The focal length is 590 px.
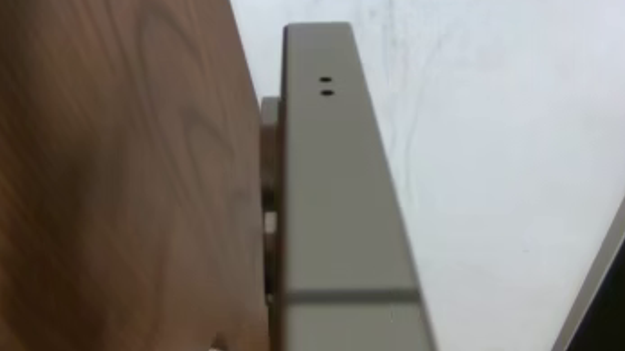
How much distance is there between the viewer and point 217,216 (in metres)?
0.586

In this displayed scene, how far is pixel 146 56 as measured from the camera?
420mm

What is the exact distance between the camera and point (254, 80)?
0.596 meters

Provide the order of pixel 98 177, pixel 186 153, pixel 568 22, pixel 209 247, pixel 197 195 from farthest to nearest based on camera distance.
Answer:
pixel 209 247 > pixel 197 195 > pixel 186 153 > pixel 568 22 > pixel 98 177

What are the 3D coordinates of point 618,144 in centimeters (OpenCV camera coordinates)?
(25.4, -2.5, 50.2)

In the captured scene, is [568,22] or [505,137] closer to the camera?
[568,22]

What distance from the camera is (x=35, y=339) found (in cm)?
36.8

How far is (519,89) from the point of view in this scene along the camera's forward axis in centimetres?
49.0

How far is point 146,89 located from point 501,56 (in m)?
0.276

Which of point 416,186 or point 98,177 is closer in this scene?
point 98,177

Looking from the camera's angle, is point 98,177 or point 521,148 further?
point 521,148

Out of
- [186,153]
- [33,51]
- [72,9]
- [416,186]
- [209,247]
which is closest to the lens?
[33,51]

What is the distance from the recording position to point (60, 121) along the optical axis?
352mm

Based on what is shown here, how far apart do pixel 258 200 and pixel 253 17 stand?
9.19 inches

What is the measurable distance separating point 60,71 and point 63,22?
0.029 m

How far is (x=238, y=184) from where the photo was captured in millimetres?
617

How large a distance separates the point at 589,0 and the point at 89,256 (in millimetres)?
389

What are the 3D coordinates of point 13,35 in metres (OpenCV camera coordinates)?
(-0.161, -0.075, 0.305)

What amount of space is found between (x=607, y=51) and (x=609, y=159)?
11.9cm

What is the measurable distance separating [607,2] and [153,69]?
0.321 metres

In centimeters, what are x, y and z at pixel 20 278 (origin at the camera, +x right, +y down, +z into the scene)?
(-17.9, 6.3, 34.7)

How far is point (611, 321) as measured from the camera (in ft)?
2.787

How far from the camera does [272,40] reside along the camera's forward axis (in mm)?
541
